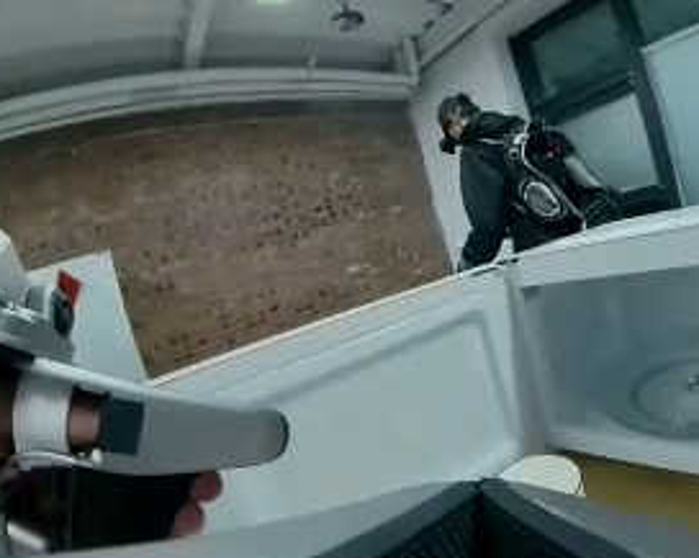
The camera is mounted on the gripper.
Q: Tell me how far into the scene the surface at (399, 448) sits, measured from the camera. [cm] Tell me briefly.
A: Along the camera's viewing axis, the surface at (399, 448) is 34.1 cm out.
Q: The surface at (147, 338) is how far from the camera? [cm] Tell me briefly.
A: The range from the camera to the surface at (147, 338) is 243.7 cm.
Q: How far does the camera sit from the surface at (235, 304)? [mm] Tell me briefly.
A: The surface at (235, 304) is at a depth of 2639 mm.
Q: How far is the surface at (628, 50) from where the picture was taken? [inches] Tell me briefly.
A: The surface at (628, 50) lies at roughly 67.7 in from the camera.
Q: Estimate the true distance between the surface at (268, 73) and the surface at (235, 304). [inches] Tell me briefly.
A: A string stretched from the surface at (268, 73) to the surface at (235, 304) would measure 60.0 in.
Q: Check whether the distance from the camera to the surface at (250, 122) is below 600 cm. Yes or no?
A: yes
